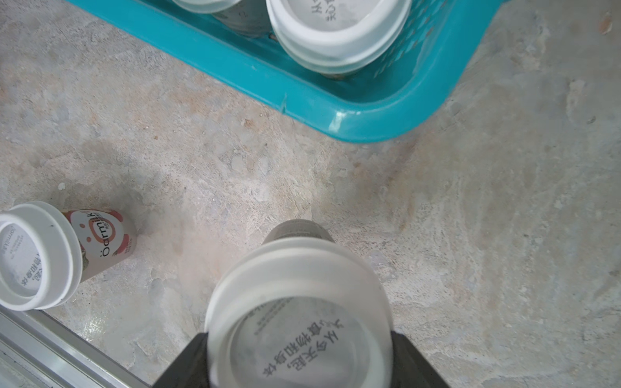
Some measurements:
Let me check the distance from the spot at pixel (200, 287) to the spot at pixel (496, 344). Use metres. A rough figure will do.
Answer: The distance is about 0.24 m.
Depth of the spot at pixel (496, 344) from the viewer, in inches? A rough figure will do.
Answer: It's about 8 in away.
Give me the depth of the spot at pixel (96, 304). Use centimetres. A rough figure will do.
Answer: I'd say 26 cm.
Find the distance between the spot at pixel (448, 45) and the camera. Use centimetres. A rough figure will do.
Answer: It's about 9 cm away.
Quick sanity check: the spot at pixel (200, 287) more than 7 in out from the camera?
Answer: yes
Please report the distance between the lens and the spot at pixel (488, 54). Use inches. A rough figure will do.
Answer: 7 in, roughly.
